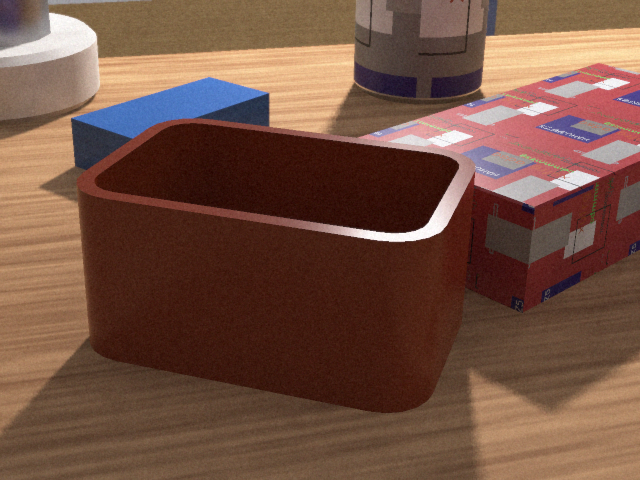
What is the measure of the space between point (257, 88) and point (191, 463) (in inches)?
13.64

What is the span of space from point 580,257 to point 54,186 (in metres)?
0.228

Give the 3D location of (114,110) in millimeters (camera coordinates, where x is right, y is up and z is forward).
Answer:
(-95, 60, 481)

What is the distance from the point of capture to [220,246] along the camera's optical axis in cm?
29.9

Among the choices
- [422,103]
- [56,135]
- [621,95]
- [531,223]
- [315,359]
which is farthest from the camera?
[422,103]

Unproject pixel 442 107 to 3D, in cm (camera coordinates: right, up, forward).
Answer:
(6.7, 7.3, 57.1)

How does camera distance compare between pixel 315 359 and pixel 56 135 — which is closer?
pixel 315 359

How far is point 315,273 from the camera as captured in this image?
292mm

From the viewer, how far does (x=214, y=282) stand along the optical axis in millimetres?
304

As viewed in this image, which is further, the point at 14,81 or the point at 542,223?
the point at 14,81

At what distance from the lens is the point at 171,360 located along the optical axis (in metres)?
0.321

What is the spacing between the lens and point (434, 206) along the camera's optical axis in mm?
352

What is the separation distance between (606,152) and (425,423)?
0.487ft

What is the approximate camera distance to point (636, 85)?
1.557ft

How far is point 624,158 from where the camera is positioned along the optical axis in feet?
1.272

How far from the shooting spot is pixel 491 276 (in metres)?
0.366

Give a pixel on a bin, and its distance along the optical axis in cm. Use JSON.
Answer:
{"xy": [279, 272], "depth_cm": 29.6}

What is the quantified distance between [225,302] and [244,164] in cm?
7.7
